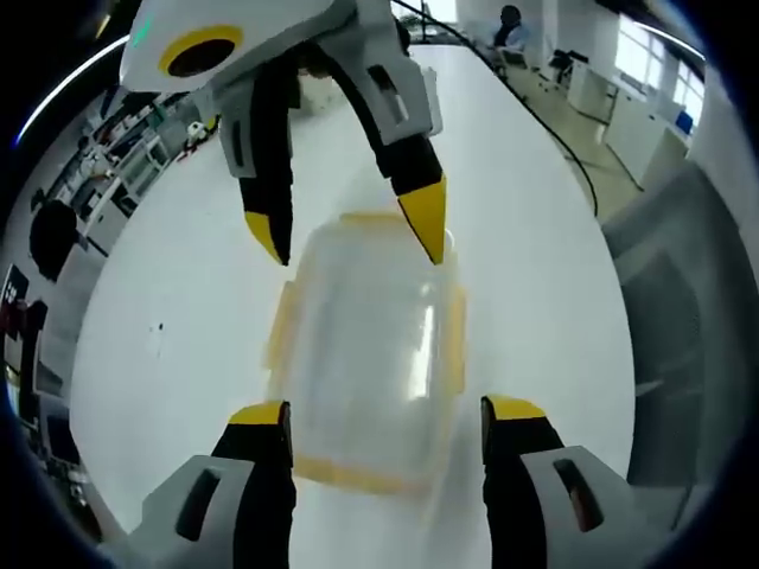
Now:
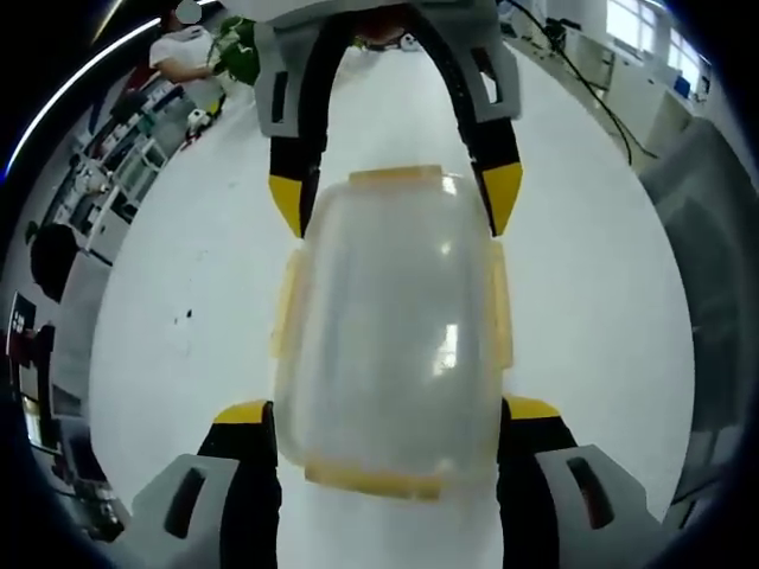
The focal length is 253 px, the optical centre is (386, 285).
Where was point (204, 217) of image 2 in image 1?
[183, 240]
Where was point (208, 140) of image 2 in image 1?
[203, 155]
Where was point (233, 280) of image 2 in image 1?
[195, 304]
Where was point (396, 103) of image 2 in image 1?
[358, 146]
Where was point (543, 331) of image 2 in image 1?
[428, 390]
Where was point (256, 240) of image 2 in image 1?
[216, 272]
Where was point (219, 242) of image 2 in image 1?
[191, 268]
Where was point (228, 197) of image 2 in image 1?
[203, 225]
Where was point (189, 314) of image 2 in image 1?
[160, 327]
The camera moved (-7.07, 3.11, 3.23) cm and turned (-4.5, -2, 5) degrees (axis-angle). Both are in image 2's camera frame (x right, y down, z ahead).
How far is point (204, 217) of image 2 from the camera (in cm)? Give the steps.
Same point in image 1: (183, 240)
Lens distortion: too large to triangulate
Depth by eye ≈ 30.8 cm
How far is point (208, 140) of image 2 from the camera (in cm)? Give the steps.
Same point in image 1: (203, 155)
Lens distortion: too large to triangulate
Depth by eye ≈ 48.2 cm
